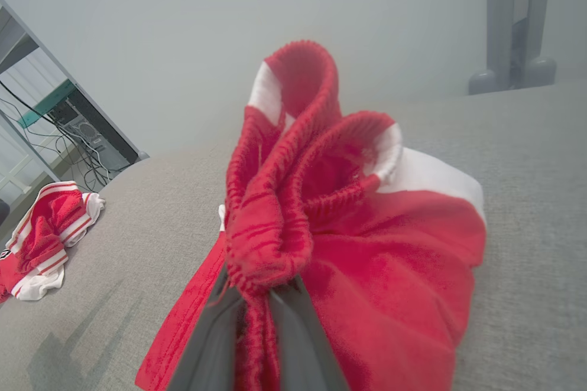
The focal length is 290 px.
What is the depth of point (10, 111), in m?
1.420
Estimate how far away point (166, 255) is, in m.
0.294
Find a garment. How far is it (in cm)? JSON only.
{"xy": [26, 273], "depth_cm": 39.3}
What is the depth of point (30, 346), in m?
0.325
